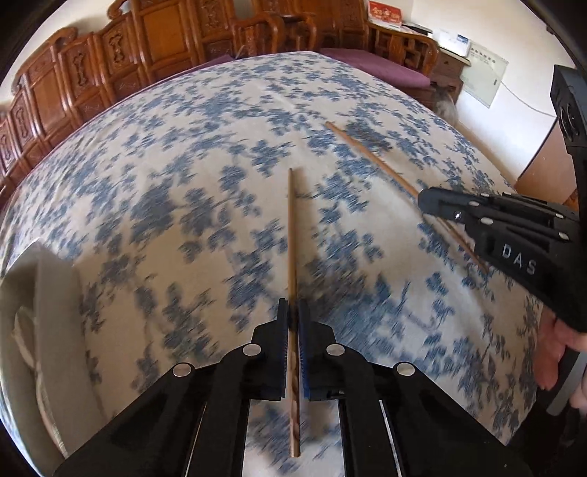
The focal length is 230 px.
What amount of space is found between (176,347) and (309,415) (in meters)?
0.09

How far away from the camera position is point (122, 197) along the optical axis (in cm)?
17.9

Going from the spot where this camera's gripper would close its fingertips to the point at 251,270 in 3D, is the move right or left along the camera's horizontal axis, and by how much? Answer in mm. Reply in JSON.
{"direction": "left", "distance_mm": 27}

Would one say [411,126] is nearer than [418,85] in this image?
Yes

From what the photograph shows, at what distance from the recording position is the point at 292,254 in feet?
0.48

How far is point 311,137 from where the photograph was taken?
214mm

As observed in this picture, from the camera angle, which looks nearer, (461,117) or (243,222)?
(243,222)

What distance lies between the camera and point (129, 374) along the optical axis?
0.345 ft

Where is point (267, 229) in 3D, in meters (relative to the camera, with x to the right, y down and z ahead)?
(-0.018, -0.014, 0.159)

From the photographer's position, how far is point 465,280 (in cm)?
13.8

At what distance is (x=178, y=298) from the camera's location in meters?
0.13

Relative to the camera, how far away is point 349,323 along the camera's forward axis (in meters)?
0.13

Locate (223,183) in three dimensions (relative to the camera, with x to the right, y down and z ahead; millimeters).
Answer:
(-60, -57, 181)

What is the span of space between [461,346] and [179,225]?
0.751 ft

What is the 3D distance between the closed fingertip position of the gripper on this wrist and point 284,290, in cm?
1.3

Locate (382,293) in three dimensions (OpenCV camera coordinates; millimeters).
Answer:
(58, 28, 136)

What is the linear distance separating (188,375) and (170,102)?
413 millimetres

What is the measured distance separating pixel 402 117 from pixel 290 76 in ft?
0.71

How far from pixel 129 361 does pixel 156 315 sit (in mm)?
42

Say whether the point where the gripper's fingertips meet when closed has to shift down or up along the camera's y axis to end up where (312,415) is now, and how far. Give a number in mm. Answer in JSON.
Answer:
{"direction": "down", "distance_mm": 58}

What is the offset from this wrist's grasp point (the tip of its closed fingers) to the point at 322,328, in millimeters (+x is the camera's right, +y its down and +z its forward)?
(13, 0, -36)

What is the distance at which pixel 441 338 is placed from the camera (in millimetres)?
119

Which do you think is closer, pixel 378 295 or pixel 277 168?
pixel 378 295

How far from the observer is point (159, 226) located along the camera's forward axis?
16.0 centimetres

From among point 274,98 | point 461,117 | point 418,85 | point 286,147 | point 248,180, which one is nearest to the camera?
point 248,180

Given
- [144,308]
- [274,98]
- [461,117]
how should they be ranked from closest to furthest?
[144,308], [274,98], [461,117]
